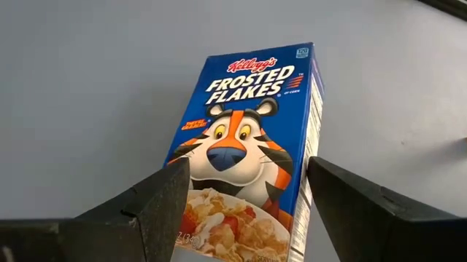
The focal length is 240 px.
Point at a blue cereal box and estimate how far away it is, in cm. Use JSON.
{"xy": [246, 137], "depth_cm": 11.4}
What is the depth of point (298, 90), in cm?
11.9
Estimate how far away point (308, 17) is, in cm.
25.7
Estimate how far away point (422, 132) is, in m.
0.238
